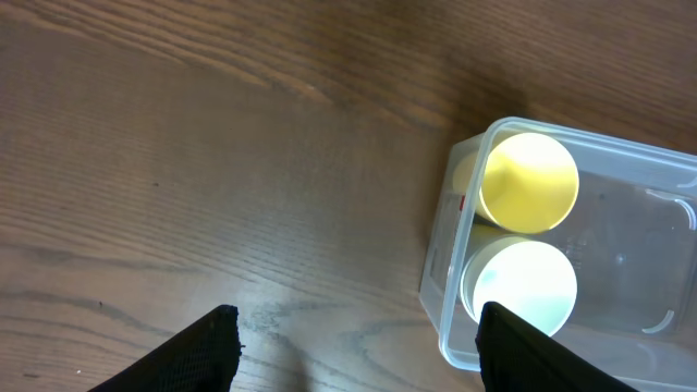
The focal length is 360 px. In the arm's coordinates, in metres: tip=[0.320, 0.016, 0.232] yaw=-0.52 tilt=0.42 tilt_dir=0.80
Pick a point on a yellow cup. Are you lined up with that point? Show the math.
Yellow cup: pixel (528, 192)
Spot straight below the gripper: (321, 218)
Gap right in the image ≈ 0.182 m
Gap up in the image ≈ 0.028 m
Image right, in the arm's axes = (cos(yaw), sin(yaw)) = (cos(-0.52), sin(-0.52)) = (0.868, -0.497)
Image up, in the arm's axes = (-sin(yaw), cos(yaw)) = (0.497, 0.868)
Move = gap right × image right + gap up × image up = 0.182 × (0.868, -0.497) + 0.028 × (0.497, 0.868) = (0.172, -0.066) m
Target = tip + move = (0.320, 0.016) + (0.172, -0.066) = (0.492, -0.050) m
Distance to move = √(0.172² + (-0.066)²) = 0.184 m
Lined up (within 0.02 m)? 0.184 ≥ 0.02, so no
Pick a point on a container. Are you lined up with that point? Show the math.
Container: pixel (625, 237)
Spot straight below the gripper: (321, 218)
Gap right in the image ≈ 0.318 m
Gap up in the image ≈ -0.020 m
Image right, in the arm's axes = (cos(yaw), sin(yaw)) = (cos(-0.52), sin(-0.52)) = (0.868, -0.497)
Image up, in the arm's axes = (-sin(yaw), cos(yaw)) = (0.497, 0.868)
Move = gap right × image right + gap up × image up = 0.318 × (0.868, -0.497) + (-0.020) × (0.497, 0.868) = (0.266, -0.175) m
Target = tip + move = (0.320, 0.016) + (0.266, -0.175) = (0.586, -0.159) m
Distance to move = √(0.266² + (-0.175)²) = 0.318 m
Lined up (within 0.02 m)? 0.318 ≥ 0.02, so no
